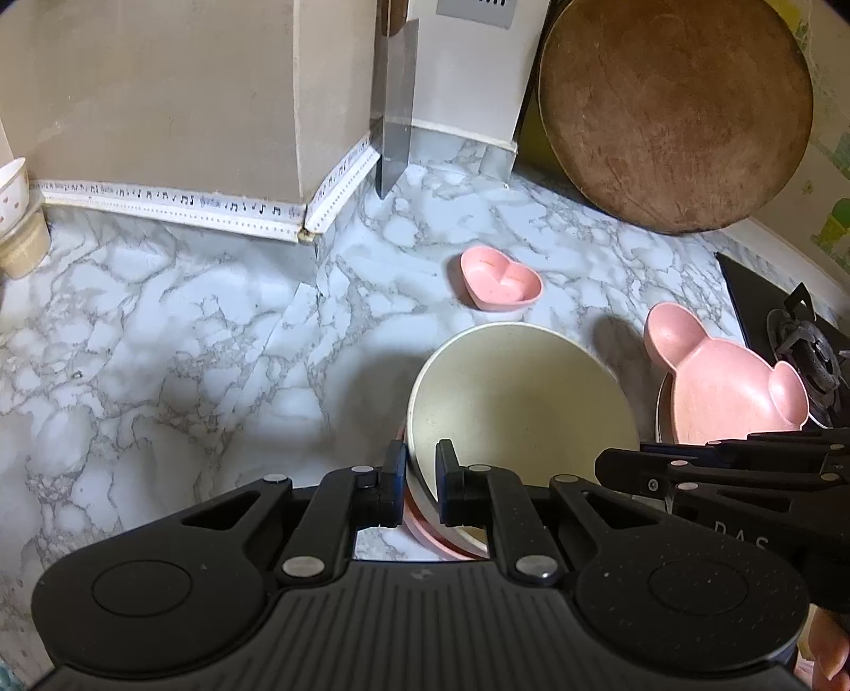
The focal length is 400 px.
| the pink dish at (500,284) measured width | 2.9 inches |
| the round wooden chopping board at (677,109) depth from viewpoint | 12.4 inches |
| spatial distance the round wooden chopping board at (677,109) to the pink dish at (500,284) | 12.1 inches |
